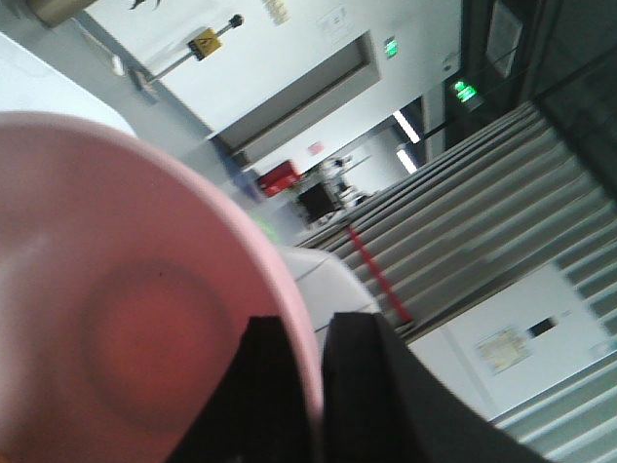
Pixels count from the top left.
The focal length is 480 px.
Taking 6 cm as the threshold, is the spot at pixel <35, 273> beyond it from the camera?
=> Yes.
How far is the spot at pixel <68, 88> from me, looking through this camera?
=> Approximately 67.6 cm.
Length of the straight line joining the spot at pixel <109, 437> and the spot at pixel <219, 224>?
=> Approximately 8.1 cm.
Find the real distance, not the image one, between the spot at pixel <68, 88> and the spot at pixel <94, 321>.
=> Approximately 62.5 cm.
